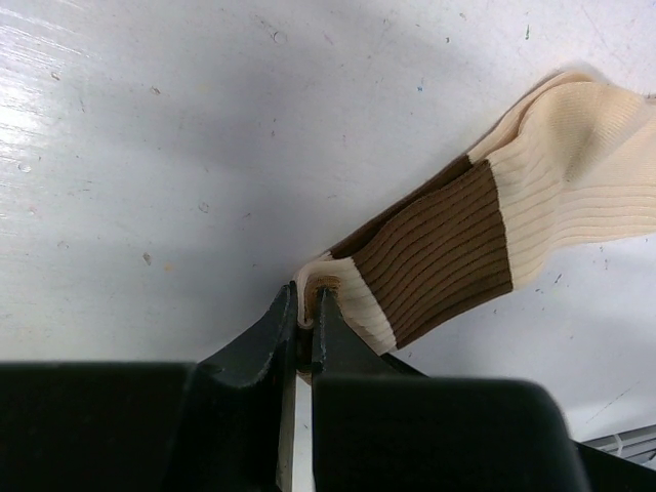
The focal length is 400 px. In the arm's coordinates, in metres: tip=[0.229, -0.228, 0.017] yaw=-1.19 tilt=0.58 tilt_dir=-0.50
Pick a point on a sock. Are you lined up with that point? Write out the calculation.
Sock: pixel (561, 174)
Going straight down, the gripper lands at: (301, 283)
Offset right in the image ≈ 0.119 m
Offset up in the image ≈ 0.031 m
Image right, in the arm's axes = (cos(yaw), sin(yaw)) = (cos(-1.19), sin(-1.19)) = (0.372, -0.928)
Image up, in the arm's axes = (-sin(yaw), cos(yaw)) = (0.928, 0.372)
Move = offset right × image right + offset up × image up = 0.119 × (0.372, -0.928) + 0.031 × (0.928, 0.372) = (0.073, -0.099) m
Target = tip + move = (0.229, -0.228) + (0.073, -0.099) = (0.302, -0.327) m
Length of the move = √(0.073² + (-0.099)²) = 0.123 m
Lined up (within 0.02 m)? 0.123 ≥ 0.02, so no
